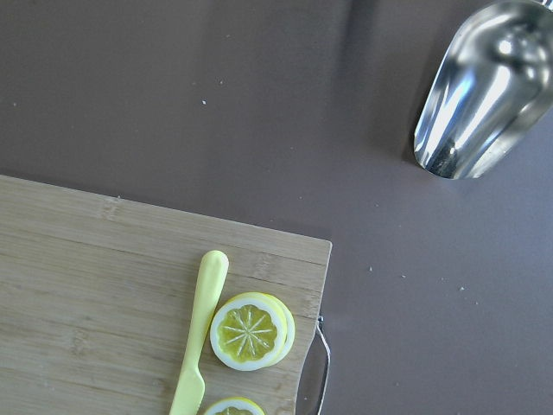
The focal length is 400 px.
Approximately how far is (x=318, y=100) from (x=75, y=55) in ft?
0.72

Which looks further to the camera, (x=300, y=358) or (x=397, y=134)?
(x=397, y=134)

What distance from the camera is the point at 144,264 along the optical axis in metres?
0.33

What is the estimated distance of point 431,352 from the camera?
0.34 m

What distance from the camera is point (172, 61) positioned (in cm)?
35.4

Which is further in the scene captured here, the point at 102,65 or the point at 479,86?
the point at 102,65

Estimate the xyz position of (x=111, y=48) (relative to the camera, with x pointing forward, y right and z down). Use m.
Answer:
(0.354, -0.148, -0.139)

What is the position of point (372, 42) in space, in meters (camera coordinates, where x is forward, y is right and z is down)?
(0.356, 0.085, -0.146)

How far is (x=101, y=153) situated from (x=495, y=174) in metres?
0.35

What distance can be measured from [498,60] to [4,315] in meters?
0.46

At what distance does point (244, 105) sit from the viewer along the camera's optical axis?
352 millimetres

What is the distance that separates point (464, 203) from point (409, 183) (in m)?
0.05

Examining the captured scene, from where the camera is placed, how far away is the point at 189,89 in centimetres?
35.3

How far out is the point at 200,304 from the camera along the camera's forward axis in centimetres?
31.8

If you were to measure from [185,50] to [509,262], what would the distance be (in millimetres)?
340

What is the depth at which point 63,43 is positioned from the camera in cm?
35.3

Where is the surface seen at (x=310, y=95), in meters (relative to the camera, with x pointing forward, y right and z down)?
(0.353, 0.029, -0.098)

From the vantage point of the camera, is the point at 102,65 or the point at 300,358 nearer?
the point at 300,358

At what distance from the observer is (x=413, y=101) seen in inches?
13.92

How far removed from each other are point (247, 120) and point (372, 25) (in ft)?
0.46

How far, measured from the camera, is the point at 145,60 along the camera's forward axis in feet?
1.16
